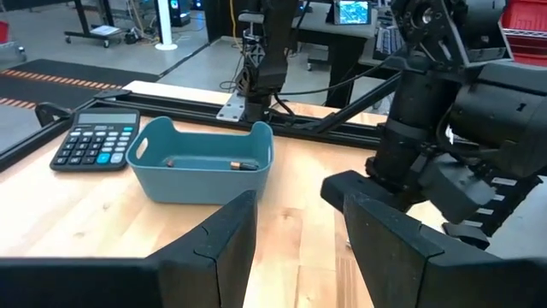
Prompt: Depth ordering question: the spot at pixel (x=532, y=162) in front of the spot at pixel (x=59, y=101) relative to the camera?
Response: Yes.

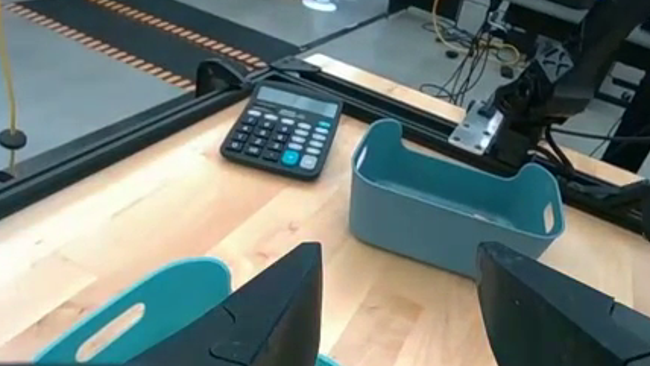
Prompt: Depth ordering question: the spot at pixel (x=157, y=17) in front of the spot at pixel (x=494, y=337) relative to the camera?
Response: No.

